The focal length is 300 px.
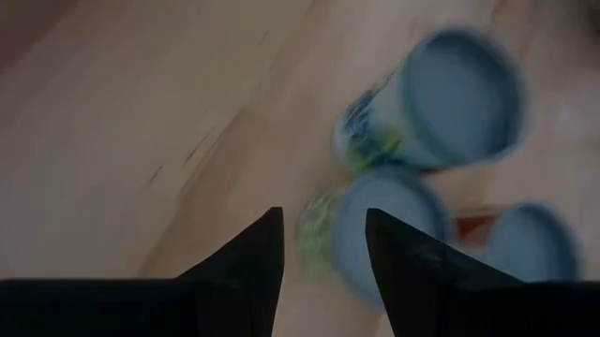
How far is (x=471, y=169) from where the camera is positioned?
231 millimetres

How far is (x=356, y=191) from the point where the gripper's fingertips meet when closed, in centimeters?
3.7

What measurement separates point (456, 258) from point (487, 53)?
12.0 centimetres

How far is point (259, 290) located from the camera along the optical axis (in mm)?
67

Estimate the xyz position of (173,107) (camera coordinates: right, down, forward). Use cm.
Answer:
(-7.6, -3.8, 17.8)

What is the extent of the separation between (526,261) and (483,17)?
8.40 inches

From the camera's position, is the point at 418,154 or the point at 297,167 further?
the point at 297,167

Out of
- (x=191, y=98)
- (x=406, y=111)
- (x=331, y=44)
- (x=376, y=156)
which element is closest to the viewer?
(x=406, y=111)

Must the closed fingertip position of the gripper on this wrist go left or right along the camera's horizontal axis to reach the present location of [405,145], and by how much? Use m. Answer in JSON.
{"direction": "right", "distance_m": 0.037}

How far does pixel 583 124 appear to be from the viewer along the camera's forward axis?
0.276 meters

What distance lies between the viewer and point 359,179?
14.4 cm

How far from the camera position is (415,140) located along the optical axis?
13.2cm

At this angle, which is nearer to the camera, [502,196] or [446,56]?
[446,56]

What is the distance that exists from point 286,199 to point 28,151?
138 mm

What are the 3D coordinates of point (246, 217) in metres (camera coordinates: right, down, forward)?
(-0.033, 0.028, 0.179)

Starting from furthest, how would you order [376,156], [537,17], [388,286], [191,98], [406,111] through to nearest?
[537,17], [191,98], [376,156], [406,111], [388,286]

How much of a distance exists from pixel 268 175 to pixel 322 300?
0.082 metres

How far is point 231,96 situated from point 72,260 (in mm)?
122

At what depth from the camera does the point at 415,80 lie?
133 millimetres

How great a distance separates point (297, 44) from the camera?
20.9cm

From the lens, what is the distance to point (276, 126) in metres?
0.194

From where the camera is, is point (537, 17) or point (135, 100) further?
point (537, 17)

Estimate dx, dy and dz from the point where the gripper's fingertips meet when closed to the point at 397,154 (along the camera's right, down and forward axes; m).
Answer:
(0.036, -0.027, 0.037)

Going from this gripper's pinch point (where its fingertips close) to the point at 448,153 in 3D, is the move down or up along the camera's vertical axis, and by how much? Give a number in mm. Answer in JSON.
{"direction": "up", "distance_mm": 26}

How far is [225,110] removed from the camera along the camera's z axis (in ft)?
0.612

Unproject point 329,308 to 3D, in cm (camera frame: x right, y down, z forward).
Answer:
(1.7, 8.3, 18.3)
